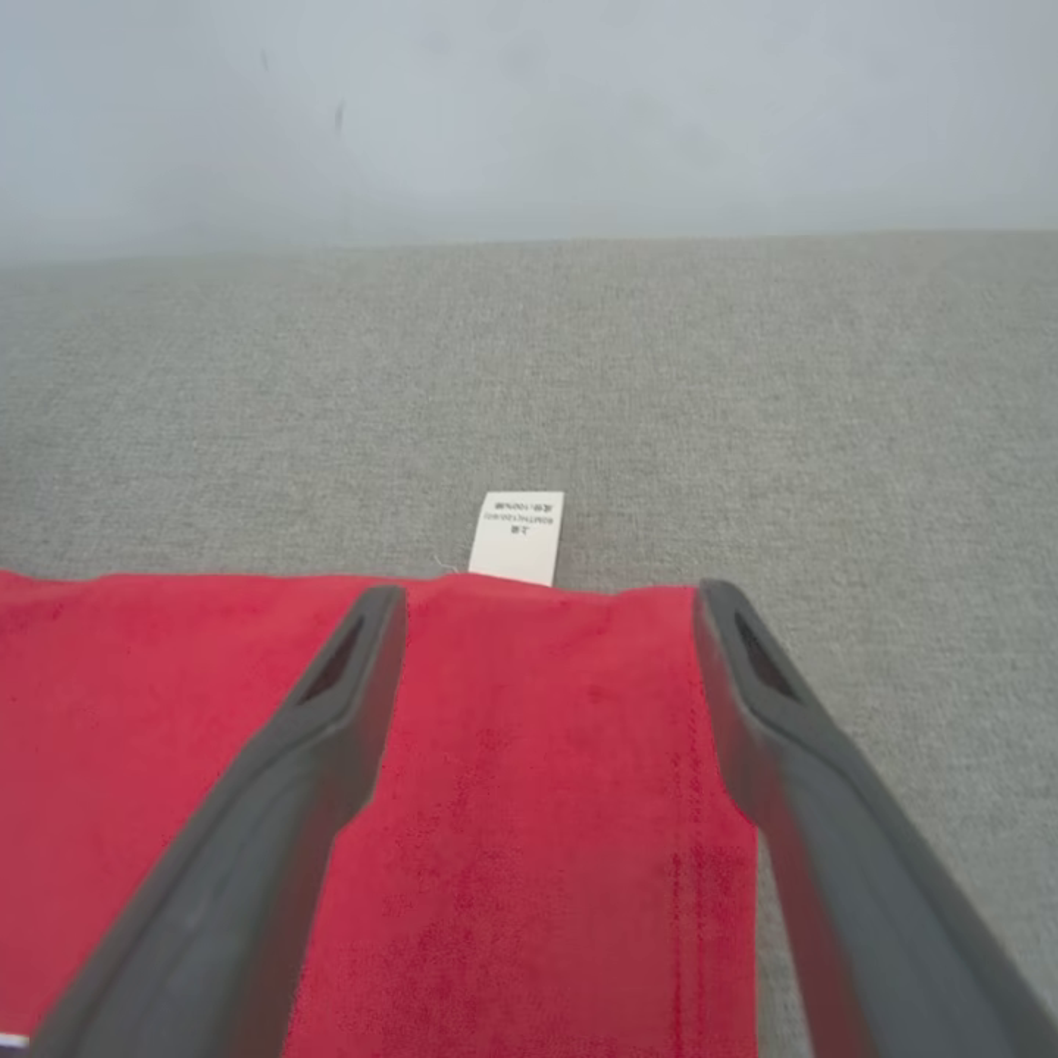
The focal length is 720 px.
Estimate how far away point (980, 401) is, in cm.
26.8
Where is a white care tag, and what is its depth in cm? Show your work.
Pixel: (516, 534)
Opposite edges: (474, 527), (559, 539)
Size in the image = sqrt((559 - 474)^2 + (539 - 527)^2) = 86 px
True size: about 2.8 cm
Depth = focal length * true size / size in the image = 720 * 2.8 / 86 = 23.4 cm
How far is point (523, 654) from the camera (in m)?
0.206
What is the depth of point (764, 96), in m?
0.411
